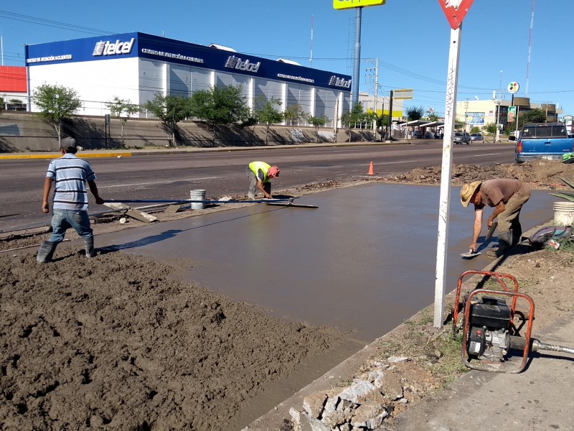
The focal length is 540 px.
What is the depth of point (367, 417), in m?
3.314
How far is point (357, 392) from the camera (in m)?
3.521
